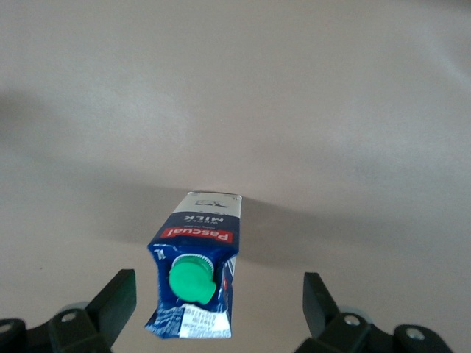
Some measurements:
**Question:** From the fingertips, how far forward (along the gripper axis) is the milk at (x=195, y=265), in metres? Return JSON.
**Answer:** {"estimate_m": 0.041}

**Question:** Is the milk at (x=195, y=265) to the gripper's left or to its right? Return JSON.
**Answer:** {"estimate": "left"}

